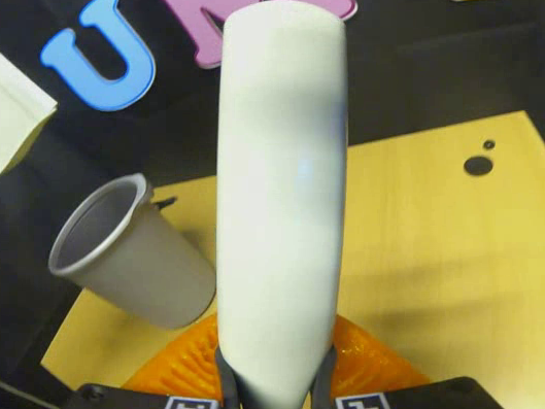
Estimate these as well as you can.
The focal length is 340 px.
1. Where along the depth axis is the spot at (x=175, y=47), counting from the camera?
22.4 in from the camera.
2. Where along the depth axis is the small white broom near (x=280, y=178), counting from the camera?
3.5 in from the camera.
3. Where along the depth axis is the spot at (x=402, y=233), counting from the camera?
20.2 in from the camera.
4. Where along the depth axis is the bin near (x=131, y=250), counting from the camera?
16.1 in from the camera.
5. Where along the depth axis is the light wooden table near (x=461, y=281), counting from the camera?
15.7 in from the camera.
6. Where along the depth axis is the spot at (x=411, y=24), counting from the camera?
18.0 in from the camera.
